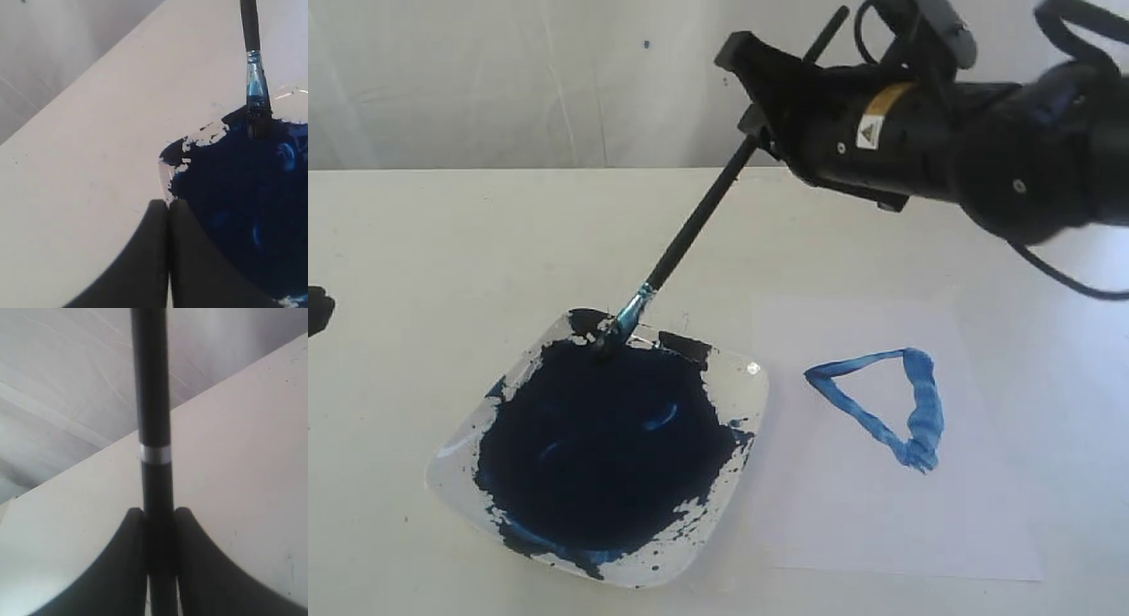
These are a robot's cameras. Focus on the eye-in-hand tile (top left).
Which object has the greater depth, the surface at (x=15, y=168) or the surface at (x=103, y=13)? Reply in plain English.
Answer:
That's the surface at (x=103, y=13).
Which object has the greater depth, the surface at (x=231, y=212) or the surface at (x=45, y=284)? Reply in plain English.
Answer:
That's the surface at (x=45, y=284).
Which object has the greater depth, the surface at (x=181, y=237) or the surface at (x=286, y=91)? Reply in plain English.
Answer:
That's the surface at (x=286, y=91).
